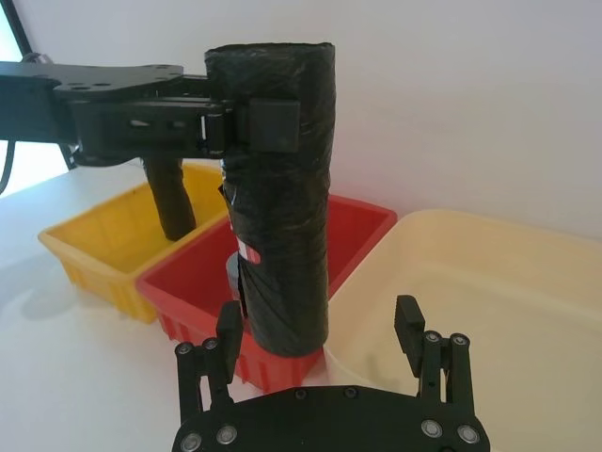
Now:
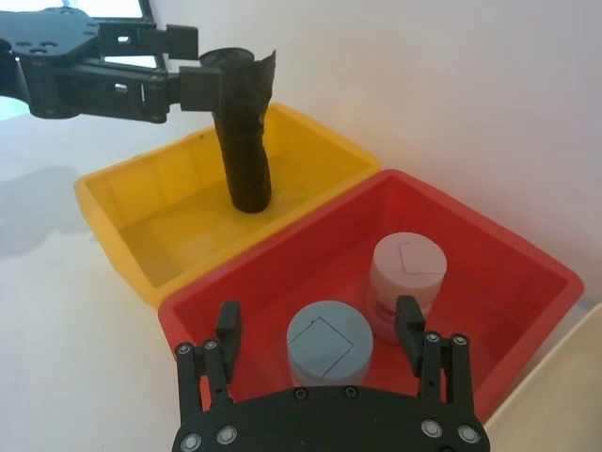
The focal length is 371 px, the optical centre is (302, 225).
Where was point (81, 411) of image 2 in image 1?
[75, 393]
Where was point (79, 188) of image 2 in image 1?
[42, 237]
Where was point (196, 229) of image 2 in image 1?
[139, 261]
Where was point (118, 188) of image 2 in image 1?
[72, 237]
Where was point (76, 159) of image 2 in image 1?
[12, 235]
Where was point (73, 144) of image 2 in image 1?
[5, 225]
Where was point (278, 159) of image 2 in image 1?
[195, 207]
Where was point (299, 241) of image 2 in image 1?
[225, 239]
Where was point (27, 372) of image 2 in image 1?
[14, 383]
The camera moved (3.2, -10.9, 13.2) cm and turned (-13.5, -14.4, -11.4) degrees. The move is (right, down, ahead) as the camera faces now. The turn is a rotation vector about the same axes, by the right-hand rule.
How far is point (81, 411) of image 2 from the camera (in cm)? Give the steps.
Match in image 1: (75, 393)
Lens distortion: small
Corrected for the turn = (75, 393) rotated by (13.5, 14.4, 11.4) degrees = (181, 253)
Shift in y = 253 - 411 = -158 px
Pixels from centre = 253 - 225 = 28 px
Depth = (focal length * move down - pixels from centre * move ahead) / shift = (371 * (-10.9) - 28 * 13.2) / (-158) = (-4043.9 - 369.6) / (-158) = -4413.5 / (-158) = 27.9 cm
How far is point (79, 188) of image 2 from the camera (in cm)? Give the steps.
Match in image 1: (42, 237)
Lens distortion: small
Corrected for the turn = (42, 237) rotated by (13.5, 14.4, 11.4) degrees = (167, 114)
Shift in x = 167 - 79 = 88 px
Pixels from centre = 167 - 302 = -135 px
Depth = (focal length * move right - pixels from centre * move ahead) / shift = (371 * 3.2 - (-135) * 13.2) / 88 = (1187.2 - (-1782)) / 88 = 2969.2 / 88 = 33.7 cm
